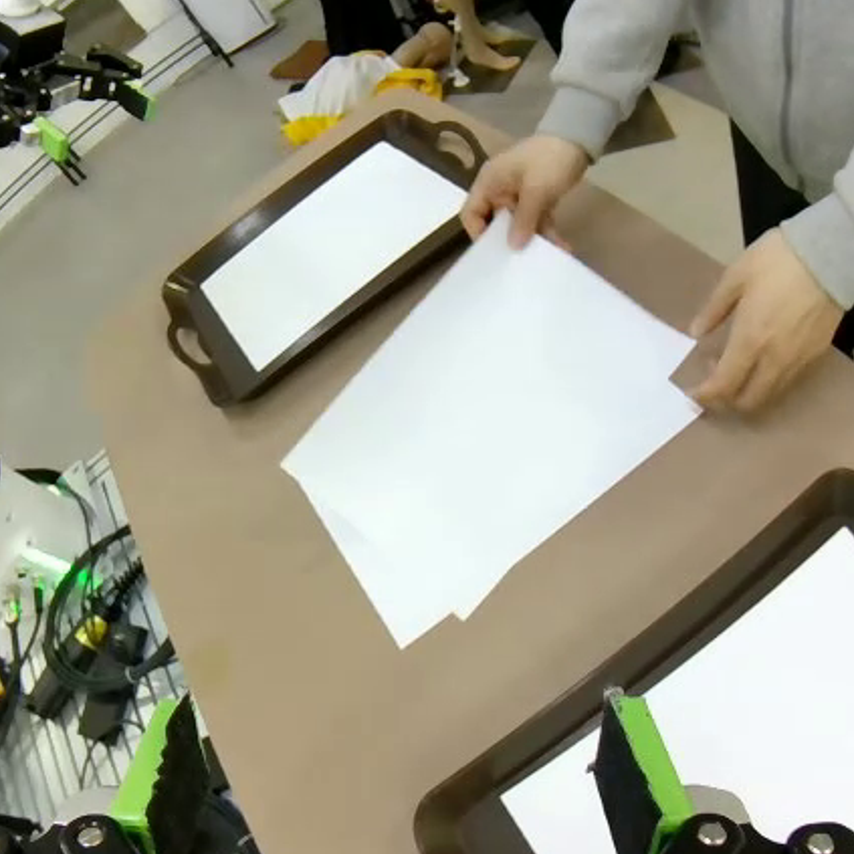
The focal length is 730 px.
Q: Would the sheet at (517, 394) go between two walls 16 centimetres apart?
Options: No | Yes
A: No
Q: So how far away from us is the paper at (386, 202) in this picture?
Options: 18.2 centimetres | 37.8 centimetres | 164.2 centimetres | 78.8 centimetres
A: 78.8 centimetres
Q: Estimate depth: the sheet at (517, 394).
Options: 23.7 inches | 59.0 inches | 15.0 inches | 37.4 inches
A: 23.7 inches
